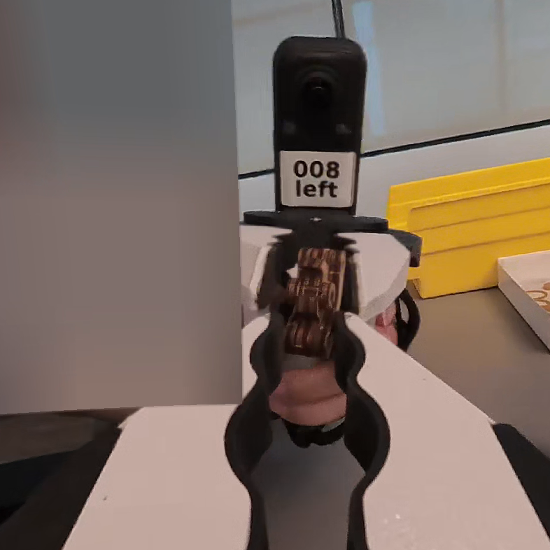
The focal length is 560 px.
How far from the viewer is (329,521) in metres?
0.284

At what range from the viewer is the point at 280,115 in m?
0.295

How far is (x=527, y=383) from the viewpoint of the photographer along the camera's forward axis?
0.387 metres

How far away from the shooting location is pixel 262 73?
298.3 centimetres

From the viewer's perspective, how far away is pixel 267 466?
0.351 m

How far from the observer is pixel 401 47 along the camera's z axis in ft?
9.492

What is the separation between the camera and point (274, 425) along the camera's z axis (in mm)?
402
